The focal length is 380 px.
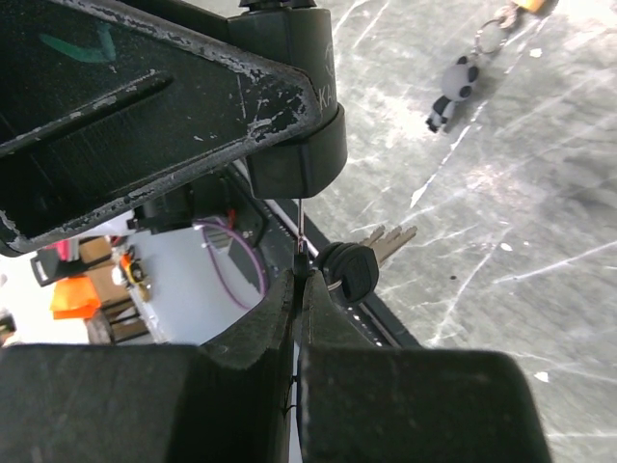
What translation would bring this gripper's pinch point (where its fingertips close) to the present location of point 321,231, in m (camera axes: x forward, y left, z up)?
(0.296, -0.012, 0.016)

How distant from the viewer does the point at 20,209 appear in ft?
0.30

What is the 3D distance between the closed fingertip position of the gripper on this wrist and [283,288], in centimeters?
3.0

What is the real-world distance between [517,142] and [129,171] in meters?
0.28

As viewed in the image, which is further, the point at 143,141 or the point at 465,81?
the point at 465,81

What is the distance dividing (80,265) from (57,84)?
202.5 centimetres

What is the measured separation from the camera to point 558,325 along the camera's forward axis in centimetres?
28.3

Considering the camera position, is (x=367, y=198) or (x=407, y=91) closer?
(x=407, y=91)

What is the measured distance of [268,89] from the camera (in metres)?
0.09

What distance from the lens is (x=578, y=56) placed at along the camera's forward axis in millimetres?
245

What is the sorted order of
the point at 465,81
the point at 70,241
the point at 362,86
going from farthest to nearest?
the point at 70,241 > the point at 362,86 > the point at 465,81

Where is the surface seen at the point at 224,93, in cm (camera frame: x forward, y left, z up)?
(9.0, 2.2, 3.3)

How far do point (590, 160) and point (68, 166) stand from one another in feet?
0.96

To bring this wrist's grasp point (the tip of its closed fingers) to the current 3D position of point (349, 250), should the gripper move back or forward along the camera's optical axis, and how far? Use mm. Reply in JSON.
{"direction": "forward", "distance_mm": 22}

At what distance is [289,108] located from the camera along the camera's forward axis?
0.09 meters

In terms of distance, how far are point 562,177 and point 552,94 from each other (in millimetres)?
58

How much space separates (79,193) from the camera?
0.330 ft

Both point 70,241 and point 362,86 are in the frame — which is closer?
point 362,86

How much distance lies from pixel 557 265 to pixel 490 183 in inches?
3.07

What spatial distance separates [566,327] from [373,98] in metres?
0.25

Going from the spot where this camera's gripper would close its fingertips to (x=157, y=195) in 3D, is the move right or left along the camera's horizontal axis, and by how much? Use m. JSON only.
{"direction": "left", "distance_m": 0.036}

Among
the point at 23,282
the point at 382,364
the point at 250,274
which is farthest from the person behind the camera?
the point at 23,282

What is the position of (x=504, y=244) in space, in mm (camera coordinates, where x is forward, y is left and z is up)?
(301, -151, -12)

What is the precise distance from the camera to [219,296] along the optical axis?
2.113ft

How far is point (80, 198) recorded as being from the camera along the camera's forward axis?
0.10 meters

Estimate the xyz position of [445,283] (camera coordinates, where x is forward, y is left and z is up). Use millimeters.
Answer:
(344, -118, -49)

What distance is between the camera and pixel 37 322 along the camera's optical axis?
221.1cm
